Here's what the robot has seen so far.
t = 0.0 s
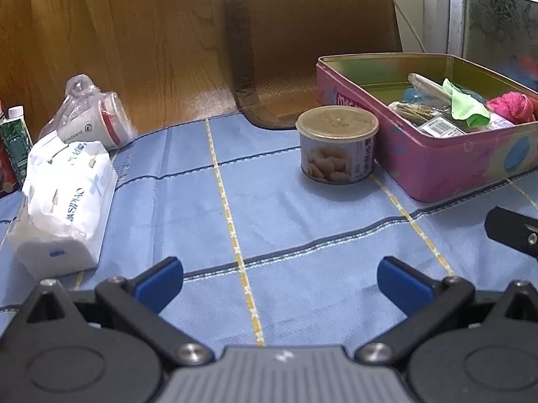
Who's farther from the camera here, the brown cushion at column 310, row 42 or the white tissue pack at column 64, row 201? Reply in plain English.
Between the brown cushion at column 310, row 42 and the white tissue pack at column 64, row 201, the greater distance from the camera belongs to the brown cushion.
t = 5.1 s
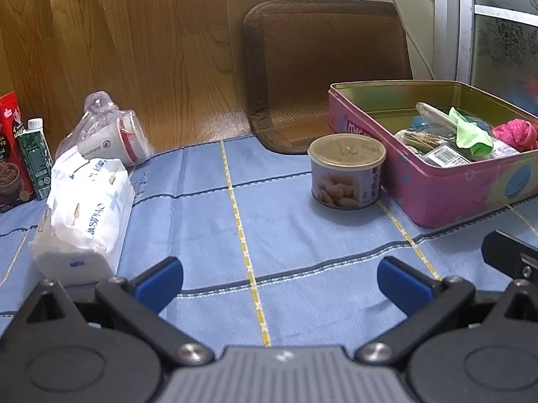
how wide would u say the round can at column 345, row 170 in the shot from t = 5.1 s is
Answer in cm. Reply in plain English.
The real-world width of the round can at column 345, row 170 in the shot from t = 5.1 s is close to 7.1 centimetres.
